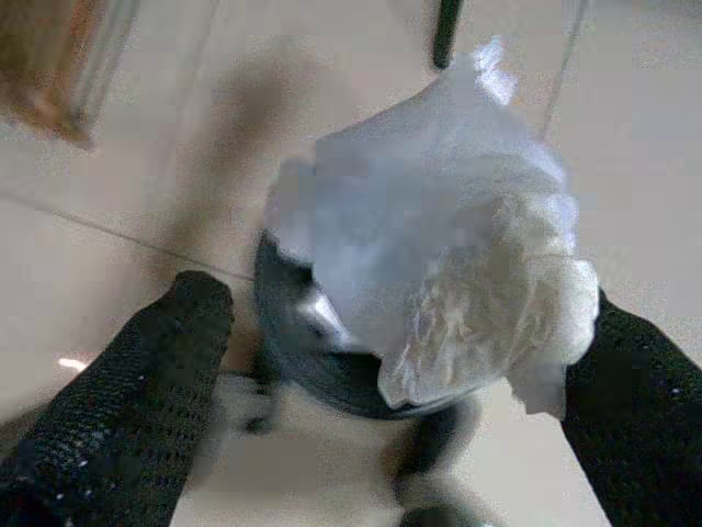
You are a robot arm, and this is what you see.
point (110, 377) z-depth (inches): 2.5
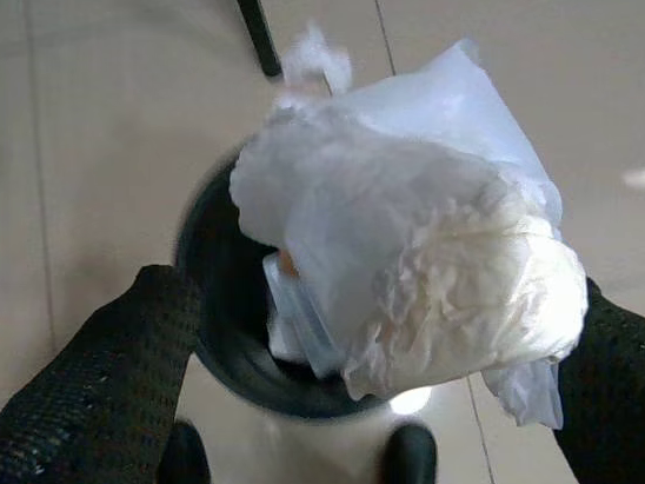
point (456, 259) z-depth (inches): 2.5
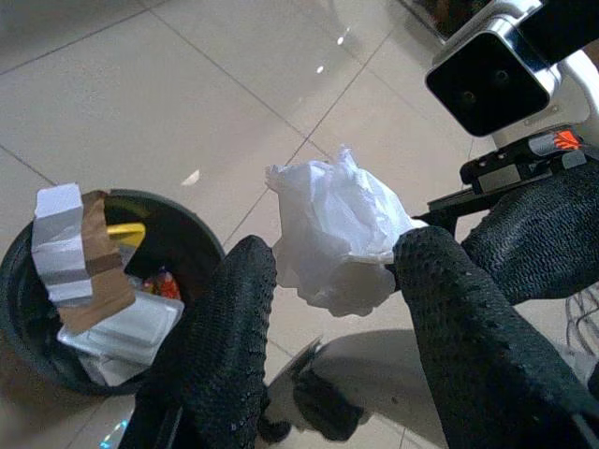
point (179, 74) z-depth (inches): 36.7
